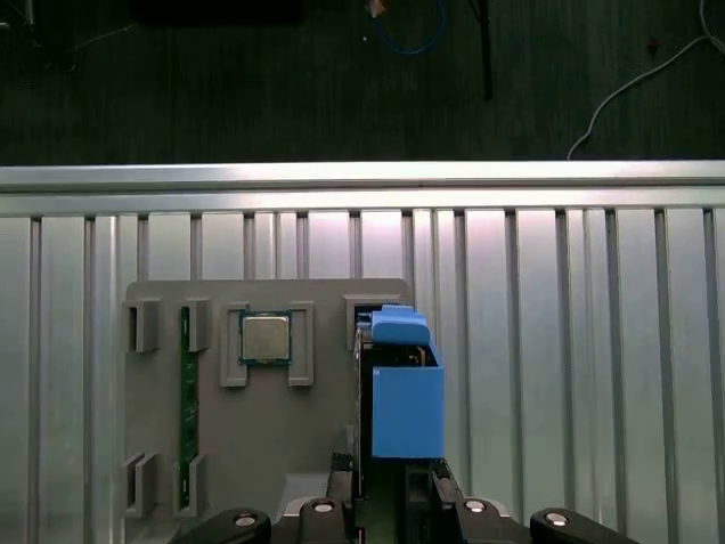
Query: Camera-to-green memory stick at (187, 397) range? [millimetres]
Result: 306 mm.
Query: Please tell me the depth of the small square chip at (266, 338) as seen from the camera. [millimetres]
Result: 313 mm.
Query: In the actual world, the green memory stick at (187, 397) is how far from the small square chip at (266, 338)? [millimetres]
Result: 66 mm.
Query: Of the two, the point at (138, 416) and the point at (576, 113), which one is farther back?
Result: The point at (576, 113).
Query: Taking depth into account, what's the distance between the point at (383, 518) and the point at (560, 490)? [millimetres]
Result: 271 mm.
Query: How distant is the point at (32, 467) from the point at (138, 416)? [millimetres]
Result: 87 mm.
